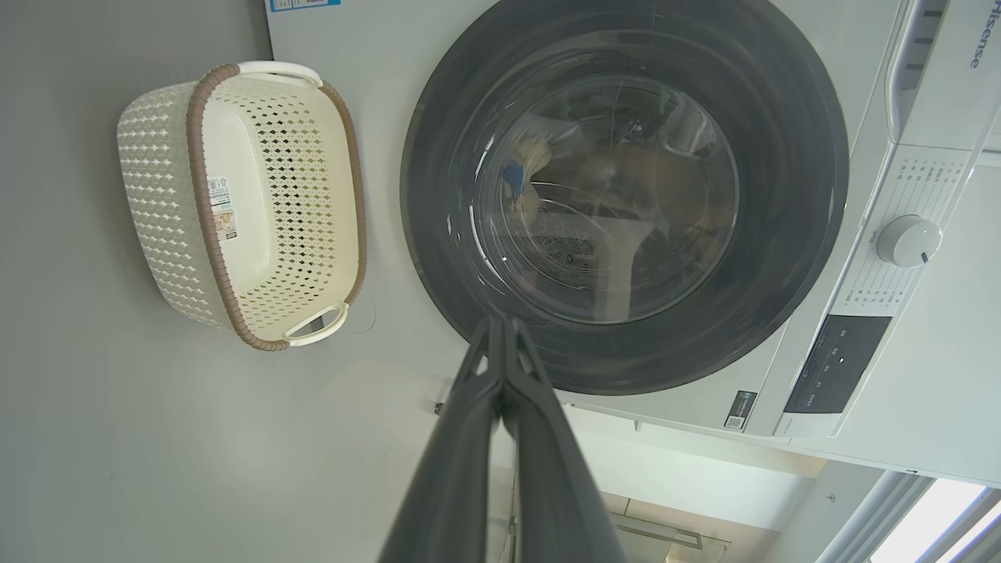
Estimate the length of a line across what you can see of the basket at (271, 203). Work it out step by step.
Physical size ≈ 24.3 cm
Edge pixels: (138, 233), (361, 183)
Size in pixels = √((361 − 138)² + (233 − 183)²) = 229 px
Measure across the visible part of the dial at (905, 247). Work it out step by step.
Physical size ≈ 5.4 cm
Edge pixels: (898, 266), (919, 216)
Size in pixels = √((919 − 898)² + (266 − 216)²) = 54 px
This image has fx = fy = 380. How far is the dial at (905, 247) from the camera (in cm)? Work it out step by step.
Distance = focal length × physical size ÷ size in pixels = 380 × 5.4 ÷ 54 = 38.0 cm
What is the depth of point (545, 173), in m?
0.487
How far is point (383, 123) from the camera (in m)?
0.477
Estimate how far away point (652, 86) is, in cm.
40.2
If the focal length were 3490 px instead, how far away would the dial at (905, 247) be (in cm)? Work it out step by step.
Distance = focal length × physical size ÷ size in pixels = 3490 × 5.4 ÷ 54 = 349.0 cm
